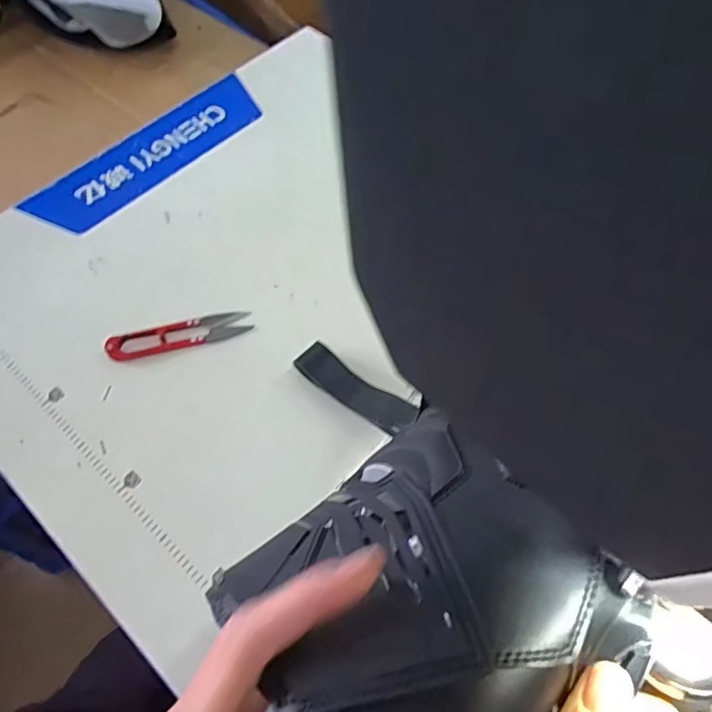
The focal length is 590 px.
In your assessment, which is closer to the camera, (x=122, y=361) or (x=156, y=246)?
(x=122, y=361)

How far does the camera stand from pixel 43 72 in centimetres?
89.9

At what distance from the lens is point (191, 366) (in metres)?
0.481

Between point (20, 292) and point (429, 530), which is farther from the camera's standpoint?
point (20, 292)

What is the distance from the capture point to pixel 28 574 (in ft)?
3.657

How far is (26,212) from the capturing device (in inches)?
21.16

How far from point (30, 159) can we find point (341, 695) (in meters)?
0.912

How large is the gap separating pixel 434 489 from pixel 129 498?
11.07 inches

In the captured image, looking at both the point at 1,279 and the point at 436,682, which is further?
the point at 1,279

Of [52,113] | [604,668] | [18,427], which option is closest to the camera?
[604,668]

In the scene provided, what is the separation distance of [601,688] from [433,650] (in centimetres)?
6.5

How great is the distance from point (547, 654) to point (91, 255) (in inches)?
19.01

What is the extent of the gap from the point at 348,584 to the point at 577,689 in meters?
0.091

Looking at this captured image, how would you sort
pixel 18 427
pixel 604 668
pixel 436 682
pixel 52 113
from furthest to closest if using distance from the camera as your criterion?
pixel 52 113, pixel 18 427, pixel 604 668, pixel 436 682

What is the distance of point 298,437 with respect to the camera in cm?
48.9

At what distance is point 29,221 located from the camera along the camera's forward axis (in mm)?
529

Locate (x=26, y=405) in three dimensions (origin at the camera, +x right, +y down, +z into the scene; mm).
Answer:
(-302, 45, 517)

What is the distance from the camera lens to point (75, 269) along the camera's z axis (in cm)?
50.7

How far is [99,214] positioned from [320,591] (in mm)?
486

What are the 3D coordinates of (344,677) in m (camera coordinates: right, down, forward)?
(-0.004, 0.100, 0.179)

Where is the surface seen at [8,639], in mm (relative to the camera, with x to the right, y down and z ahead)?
(-711, 581, 1134)

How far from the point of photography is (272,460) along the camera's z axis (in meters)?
0.487

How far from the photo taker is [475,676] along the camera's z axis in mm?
179
